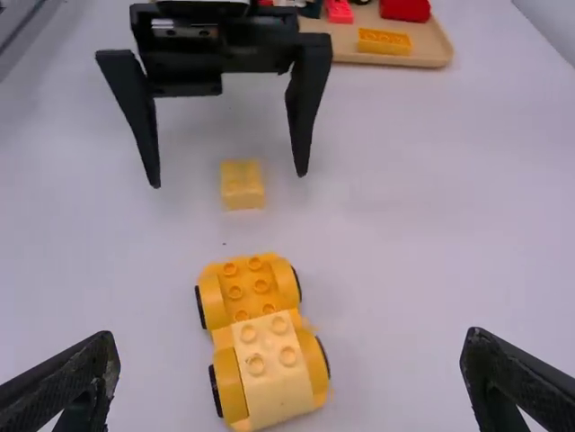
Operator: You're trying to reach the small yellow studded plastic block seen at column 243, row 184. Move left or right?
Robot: left
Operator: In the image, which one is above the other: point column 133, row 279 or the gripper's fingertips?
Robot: point column 133, row 279
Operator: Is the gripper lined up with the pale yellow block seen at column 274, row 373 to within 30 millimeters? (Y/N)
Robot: N
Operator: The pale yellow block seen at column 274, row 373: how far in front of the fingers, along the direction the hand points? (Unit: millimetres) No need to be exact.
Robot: 48
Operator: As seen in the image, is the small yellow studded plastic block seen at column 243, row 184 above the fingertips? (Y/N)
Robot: Y
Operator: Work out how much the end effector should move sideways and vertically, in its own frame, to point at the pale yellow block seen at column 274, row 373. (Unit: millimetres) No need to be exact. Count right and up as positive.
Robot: [-8, -66]
